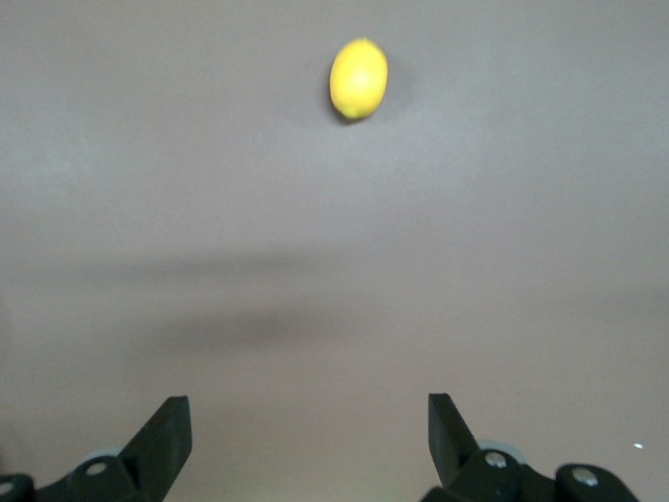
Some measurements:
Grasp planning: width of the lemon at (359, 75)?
roughly 2.4 in
